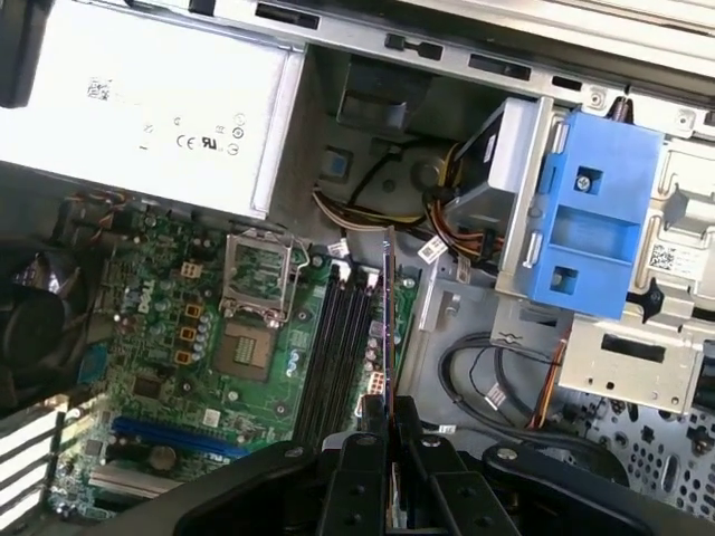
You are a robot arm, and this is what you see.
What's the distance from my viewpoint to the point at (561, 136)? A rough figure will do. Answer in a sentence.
It's about 7 inches away.
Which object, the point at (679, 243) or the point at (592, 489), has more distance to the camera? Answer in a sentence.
The point at (679, 243) is farther.
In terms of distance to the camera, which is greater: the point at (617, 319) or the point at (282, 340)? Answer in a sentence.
It would be the point at (282, 340).
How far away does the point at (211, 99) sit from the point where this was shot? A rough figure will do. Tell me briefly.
Looks like 8 inches.
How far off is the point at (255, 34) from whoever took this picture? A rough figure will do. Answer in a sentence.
It's about 8 inches away.
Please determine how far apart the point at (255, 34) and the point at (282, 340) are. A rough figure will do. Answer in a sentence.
I get 9 inches.
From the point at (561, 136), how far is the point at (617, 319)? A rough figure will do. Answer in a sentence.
It comes to 3 inches.
